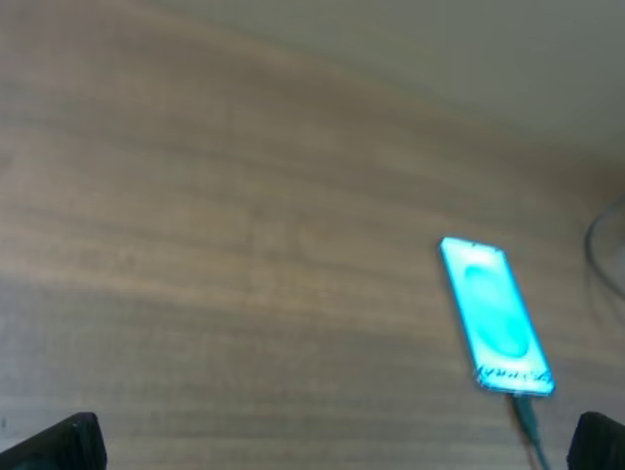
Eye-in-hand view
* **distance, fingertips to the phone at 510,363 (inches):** 11.6
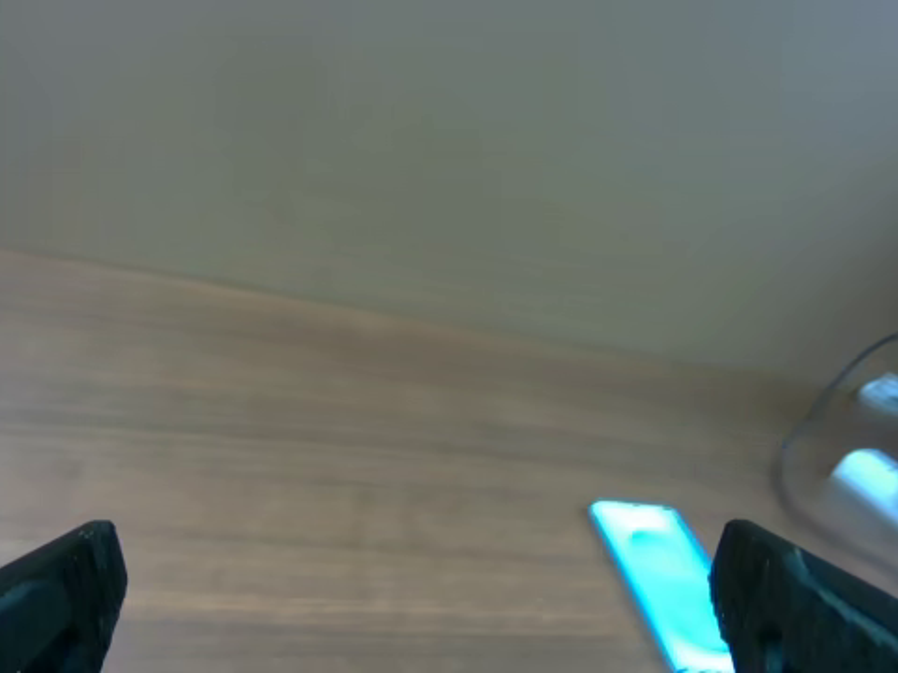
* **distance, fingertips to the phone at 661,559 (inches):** 13.9
